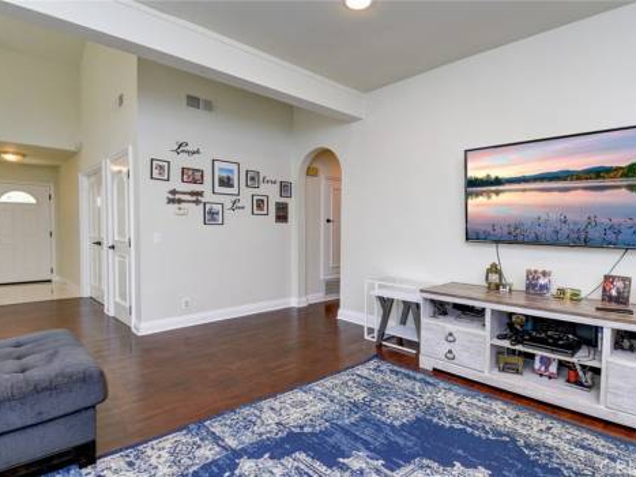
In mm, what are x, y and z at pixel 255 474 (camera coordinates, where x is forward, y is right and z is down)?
(1815, -305, 1155)

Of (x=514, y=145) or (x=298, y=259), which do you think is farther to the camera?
(x=298, y=259)

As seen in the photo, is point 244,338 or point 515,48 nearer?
point 515,48

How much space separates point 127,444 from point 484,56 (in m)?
3.98

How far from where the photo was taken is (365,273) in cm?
447

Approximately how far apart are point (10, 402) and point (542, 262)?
3485 millimetres

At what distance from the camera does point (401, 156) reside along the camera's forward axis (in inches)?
157

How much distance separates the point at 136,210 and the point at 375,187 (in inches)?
105

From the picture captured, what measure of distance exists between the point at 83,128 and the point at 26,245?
11.0 feet

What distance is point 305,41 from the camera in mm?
3115

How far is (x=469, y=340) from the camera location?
2.88 m

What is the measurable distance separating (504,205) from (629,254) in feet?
2.99

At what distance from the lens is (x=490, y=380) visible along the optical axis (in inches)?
108

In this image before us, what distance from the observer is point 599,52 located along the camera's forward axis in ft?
8.82

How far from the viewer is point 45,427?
1.75 m

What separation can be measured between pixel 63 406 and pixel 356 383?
1857 mm

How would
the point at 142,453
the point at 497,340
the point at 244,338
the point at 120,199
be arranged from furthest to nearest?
the point at 120,199 > the point at 244,338 > the point at 497,340 > the point at 142,453

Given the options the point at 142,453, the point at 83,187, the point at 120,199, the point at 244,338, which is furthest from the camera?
the point at 83,187

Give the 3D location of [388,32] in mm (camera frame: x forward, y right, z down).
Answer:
(2971, 572, -1659)

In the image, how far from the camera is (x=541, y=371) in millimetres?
2664

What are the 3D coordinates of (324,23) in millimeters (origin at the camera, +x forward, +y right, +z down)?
(2855, 55, -1654)

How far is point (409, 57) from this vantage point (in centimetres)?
343
